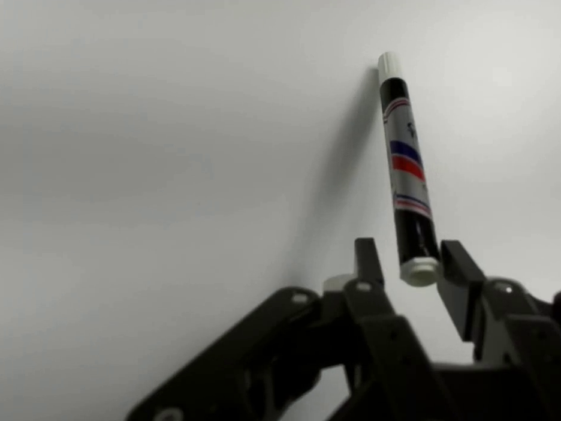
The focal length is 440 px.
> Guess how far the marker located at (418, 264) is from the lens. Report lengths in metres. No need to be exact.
I'd estimate 0.15 m.
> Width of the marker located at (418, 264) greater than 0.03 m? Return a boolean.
false
